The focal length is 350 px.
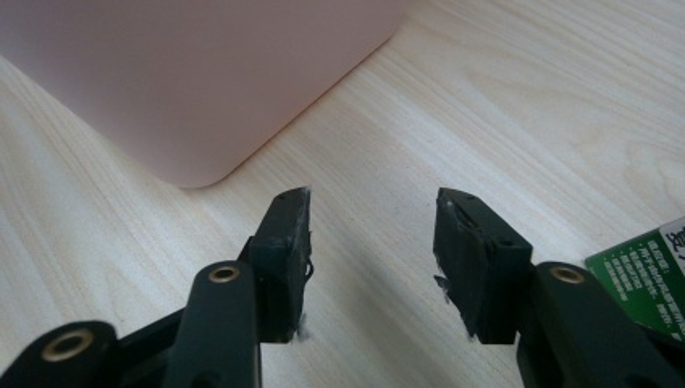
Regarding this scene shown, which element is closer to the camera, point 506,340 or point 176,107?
point 506,340

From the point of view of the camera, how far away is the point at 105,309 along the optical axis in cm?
13.2

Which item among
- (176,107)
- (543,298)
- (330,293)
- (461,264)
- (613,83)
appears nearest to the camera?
(543,298)

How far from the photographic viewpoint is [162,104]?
0.105 m

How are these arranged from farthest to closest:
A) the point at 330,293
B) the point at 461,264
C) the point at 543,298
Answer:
1. the point at 330,293
2. the point at 461,264
3. the point at 543,298

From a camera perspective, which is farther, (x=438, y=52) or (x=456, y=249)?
(x=438, y=52)

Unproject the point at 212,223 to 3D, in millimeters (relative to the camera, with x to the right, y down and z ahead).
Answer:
(-53, 12, 144)

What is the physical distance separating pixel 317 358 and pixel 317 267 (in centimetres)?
3.2

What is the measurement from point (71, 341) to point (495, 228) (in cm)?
8.0

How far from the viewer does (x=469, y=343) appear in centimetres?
12.1

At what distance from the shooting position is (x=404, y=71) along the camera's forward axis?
0.565ft

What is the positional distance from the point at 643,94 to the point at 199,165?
198mm

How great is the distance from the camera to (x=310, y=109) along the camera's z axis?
0.165 metres

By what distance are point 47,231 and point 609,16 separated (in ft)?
0.937

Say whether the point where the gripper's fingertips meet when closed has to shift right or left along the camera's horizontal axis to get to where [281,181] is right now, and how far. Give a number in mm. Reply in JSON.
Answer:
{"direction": "left", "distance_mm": 35}

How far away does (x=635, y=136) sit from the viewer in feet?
0.495

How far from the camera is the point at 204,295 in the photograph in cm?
6.4

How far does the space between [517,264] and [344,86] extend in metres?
0.125

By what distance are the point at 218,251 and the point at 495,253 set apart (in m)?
0.106

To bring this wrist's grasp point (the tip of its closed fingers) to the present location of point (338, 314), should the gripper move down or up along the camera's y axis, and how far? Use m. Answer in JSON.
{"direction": "down", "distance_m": 0.037}

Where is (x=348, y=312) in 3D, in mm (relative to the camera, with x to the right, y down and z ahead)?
(2, 43, 127)

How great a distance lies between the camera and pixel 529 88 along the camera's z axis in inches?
6.47

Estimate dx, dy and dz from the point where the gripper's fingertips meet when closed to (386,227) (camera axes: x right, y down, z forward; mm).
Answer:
(9, 7, 27)

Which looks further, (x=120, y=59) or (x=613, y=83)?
(x=613, y=83)

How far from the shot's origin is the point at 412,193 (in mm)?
145

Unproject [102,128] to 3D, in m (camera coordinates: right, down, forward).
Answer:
(-0.072, -0.020, 0.105)

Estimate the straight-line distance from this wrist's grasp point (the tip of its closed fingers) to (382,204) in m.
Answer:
0.032
